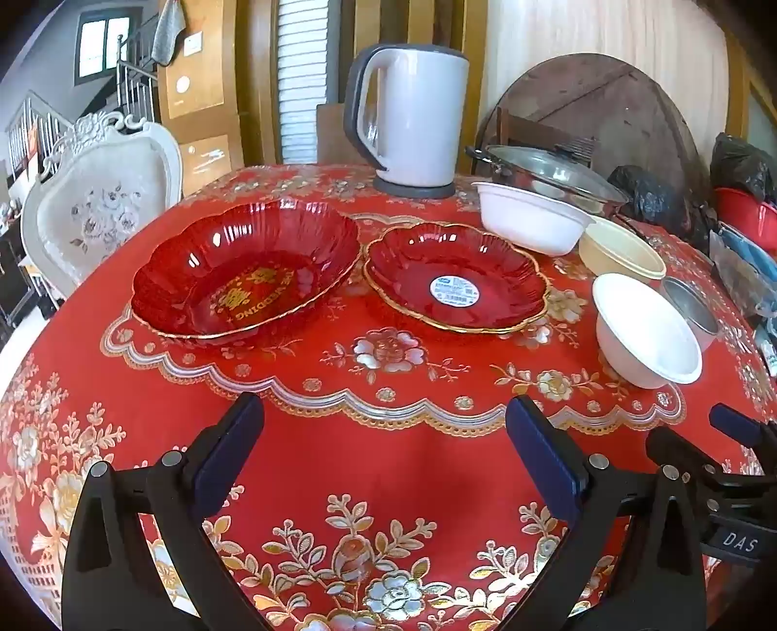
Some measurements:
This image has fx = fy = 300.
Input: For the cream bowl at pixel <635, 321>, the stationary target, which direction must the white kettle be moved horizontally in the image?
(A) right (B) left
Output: (A)
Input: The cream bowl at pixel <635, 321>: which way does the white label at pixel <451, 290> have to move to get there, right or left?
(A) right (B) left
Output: (A)
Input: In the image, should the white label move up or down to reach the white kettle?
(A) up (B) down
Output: (A)
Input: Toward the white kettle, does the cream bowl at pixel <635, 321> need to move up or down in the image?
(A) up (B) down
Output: (A)
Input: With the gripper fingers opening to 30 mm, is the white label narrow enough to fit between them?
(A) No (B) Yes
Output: (A)
